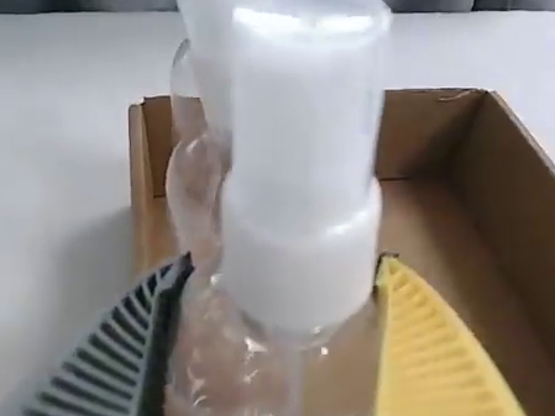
**Please report the distance between the lens and pixel [545, 247]. Give it in meters. Roughly is fine. Answer in JSON.**
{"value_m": 0.22}

**From where the camera is, is pixel [532, 404] the more distant one compared to pixel [145, 35]? Answer in JSON.**
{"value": false}

**Need depth of pixel [145, 403] from the camera. Give it in meters. Roughly is fine. Answer in JSON.**
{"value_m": 0.09}

